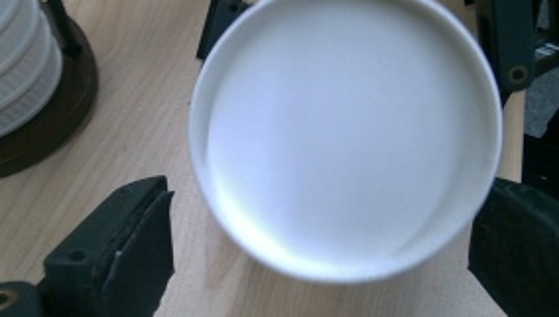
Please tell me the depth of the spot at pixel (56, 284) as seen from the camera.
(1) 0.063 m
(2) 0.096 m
(1)
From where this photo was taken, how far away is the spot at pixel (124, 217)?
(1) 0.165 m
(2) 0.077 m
(2)
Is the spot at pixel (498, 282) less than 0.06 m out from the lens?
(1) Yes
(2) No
(2)
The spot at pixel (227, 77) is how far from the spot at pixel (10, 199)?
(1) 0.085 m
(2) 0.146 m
(2)
